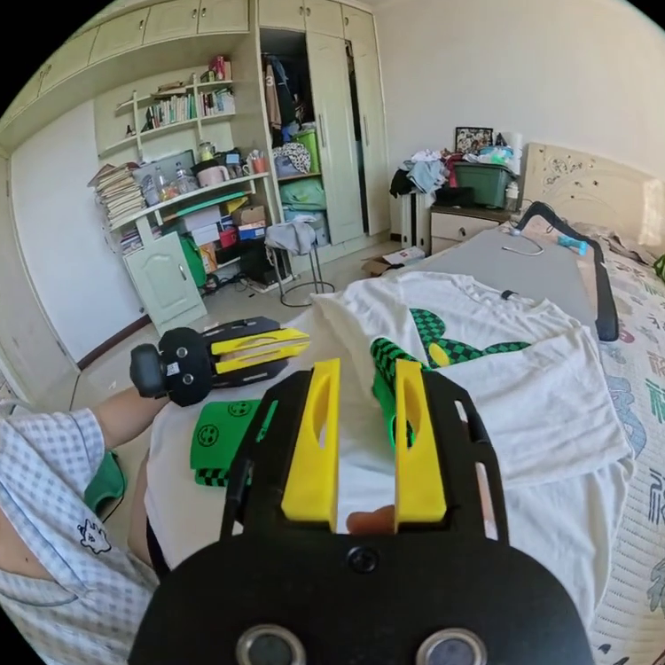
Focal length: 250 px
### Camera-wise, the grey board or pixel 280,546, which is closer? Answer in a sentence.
Of the grey board and pixel 280,546, the lower depth value goes to pixel 280,546.

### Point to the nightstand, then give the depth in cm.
450,224, 179.2 cm

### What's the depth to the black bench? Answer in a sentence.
There isn't a black bench in this view.

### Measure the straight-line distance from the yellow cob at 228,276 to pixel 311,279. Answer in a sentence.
This photo doesn't show any yellow cob.

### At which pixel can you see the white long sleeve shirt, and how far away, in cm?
526,379, 28.2 cm

